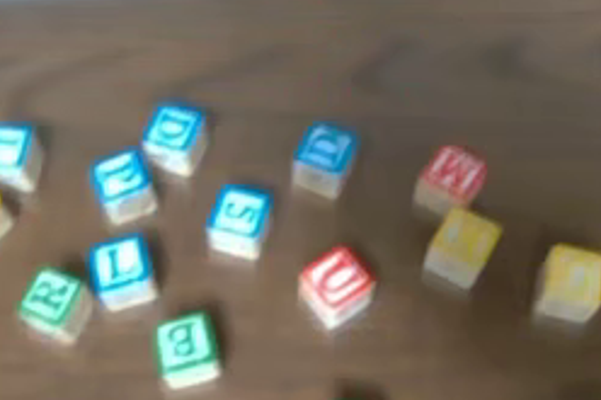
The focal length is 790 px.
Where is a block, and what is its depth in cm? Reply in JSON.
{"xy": [325, 151], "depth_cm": 47.3}
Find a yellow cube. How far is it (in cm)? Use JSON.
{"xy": [573, 277], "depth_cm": 43.1}
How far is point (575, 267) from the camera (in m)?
0.433
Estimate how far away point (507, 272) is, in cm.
46.6
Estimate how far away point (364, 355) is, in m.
0.449
